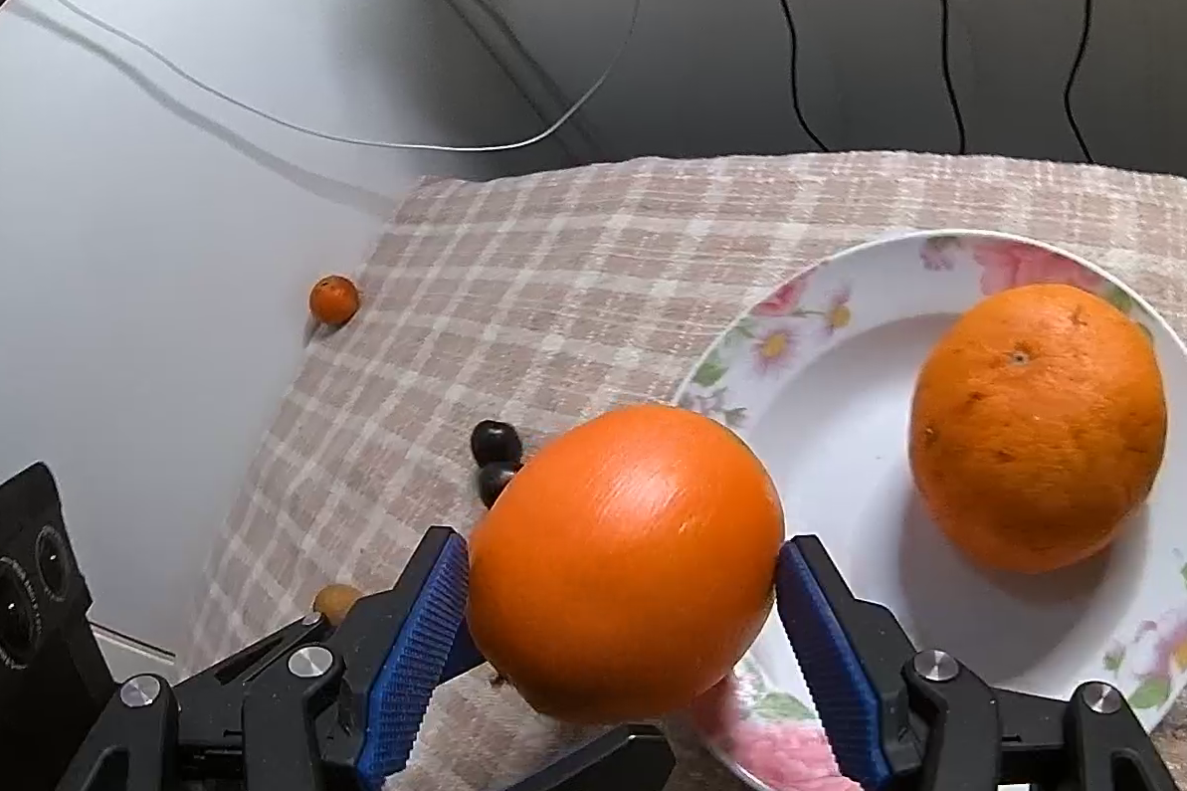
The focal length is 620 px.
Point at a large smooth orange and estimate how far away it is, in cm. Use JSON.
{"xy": [625, 562], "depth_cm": 10.0}
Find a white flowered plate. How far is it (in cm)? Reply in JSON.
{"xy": [822, 396], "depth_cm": 19.6}
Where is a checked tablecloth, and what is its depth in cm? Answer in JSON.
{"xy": [573, 237], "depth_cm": 33.2}
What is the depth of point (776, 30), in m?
0.355
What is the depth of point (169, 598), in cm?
37.8
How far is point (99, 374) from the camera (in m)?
0.320
